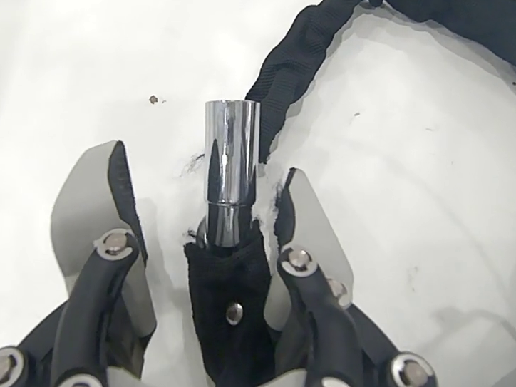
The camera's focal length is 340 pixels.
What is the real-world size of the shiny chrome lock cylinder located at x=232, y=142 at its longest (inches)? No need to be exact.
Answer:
Around 2 in long.
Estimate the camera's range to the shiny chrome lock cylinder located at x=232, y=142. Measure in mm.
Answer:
Around 107 mm.
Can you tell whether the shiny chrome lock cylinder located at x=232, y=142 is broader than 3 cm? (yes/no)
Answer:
no
